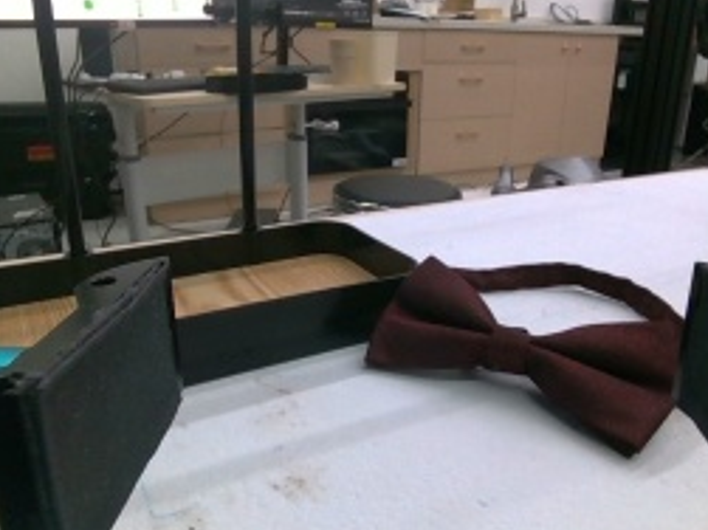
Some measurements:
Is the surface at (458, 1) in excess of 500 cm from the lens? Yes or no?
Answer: No.
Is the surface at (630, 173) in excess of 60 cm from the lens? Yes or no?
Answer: Yes.
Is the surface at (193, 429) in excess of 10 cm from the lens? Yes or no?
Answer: Yes.
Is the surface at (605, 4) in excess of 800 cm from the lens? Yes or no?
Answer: No.
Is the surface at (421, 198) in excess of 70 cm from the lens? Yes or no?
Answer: Yes.
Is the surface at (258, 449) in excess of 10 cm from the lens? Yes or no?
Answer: Yes.
